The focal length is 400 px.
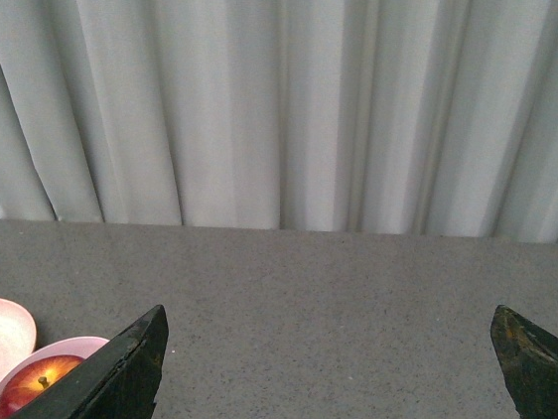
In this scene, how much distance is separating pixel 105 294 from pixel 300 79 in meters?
0.418

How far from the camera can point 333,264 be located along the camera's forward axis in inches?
23.82

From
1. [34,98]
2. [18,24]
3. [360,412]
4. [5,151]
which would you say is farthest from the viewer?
[5,151]

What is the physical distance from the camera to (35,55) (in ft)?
1.863

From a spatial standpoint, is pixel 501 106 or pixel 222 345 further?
pixel 501 106

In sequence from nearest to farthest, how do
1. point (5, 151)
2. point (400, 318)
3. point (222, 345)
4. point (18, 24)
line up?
point (222, 345), point (400, 318), point (18, 24), point (5, 151)

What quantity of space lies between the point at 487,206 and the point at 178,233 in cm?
53.3

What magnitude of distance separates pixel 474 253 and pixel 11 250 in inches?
29.64

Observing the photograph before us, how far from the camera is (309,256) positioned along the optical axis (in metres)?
0.624

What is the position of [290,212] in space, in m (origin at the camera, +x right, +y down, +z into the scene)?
(0.021, 0.007, 0.719)

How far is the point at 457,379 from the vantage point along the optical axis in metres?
0.416

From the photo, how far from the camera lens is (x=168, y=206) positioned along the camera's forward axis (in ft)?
2.299

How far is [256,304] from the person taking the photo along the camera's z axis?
527 mm

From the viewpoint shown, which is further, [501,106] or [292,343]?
[501,106]

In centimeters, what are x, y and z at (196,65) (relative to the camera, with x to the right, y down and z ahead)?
(-12.0, -20.9, 58.2)

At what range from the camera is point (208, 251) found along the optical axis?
0.638 m

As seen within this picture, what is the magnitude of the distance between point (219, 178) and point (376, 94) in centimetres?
28.7

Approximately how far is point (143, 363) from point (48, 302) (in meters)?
0.548

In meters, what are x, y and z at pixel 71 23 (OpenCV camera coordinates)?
(-0.290, -0.260, 0.568)

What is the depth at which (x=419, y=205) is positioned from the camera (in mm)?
701

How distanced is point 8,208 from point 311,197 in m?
0.546

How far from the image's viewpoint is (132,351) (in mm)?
80

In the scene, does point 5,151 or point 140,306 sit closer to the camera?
point 140,306
